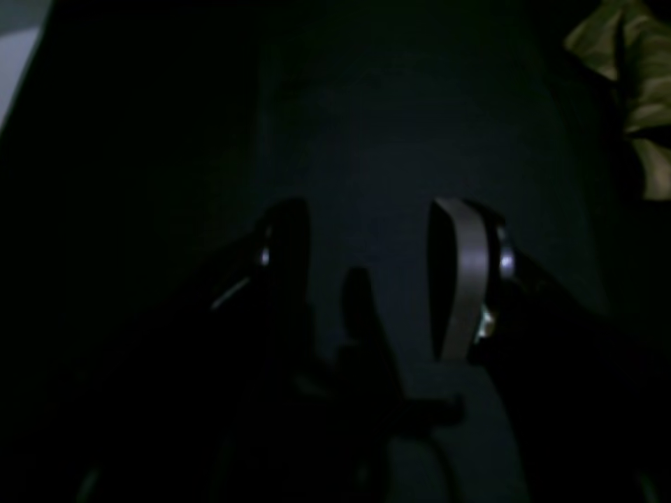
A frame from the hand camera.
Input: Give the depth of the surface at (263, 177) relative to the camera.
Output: Around 0.306m.
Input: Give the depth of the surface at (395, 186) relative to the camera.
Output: Around 0.279m.
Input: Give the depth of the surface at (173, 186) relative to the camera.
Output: Around 0.318m.
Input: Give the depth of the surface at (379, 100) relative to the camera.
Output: Around 0.318m.
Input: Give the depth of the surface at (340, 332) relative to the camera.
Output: Around 0.241m.
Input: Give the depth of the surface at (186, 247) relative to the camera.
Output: Around 0.290m.
